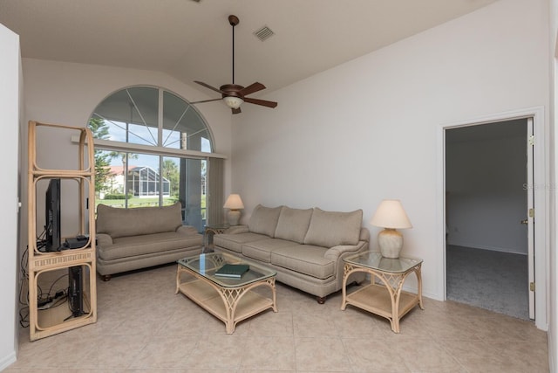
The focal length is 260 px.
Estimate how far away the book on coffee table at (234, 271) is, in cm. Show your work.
Edges: (217, 270), (248, 271)
Physical size ≈ 32.9 cm
Size in the image = √((248 − 217)² + (271 − 270)²) = 31 px
Depth = focal length × physical size / size in the image = 260 × 32.9 / 31 = 275.9 cm
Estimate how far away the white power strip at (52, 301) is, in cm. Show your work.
Edges: (37, 306), (67, 294)
Physical size ≈ 33.6 cm
Size in the image = √((67 − 37)² + (306 − 294)²) = 32 px
Depth = focal length × physical size / size in the image = 260 × 33.6 / 32 = 273.0 cm
